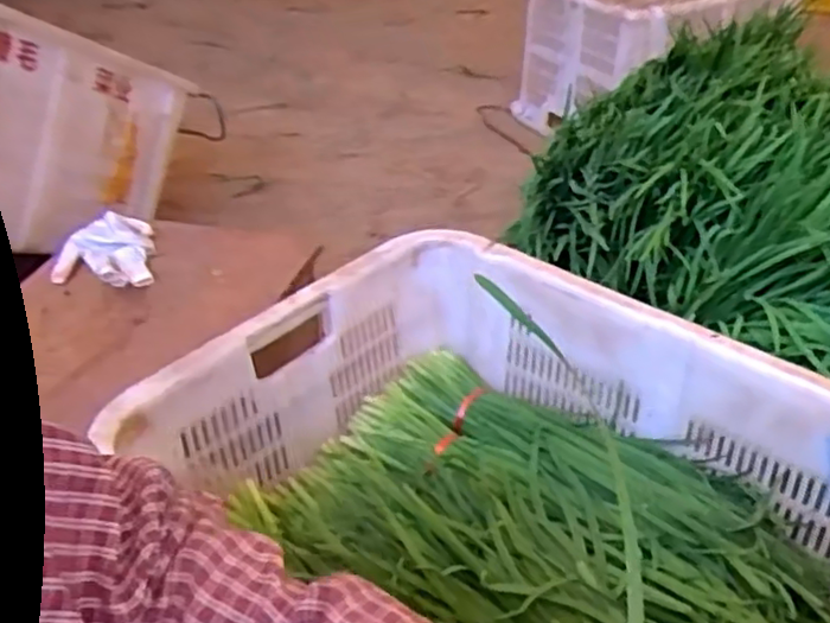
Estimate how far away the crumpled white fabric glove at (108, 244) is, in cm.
99.7
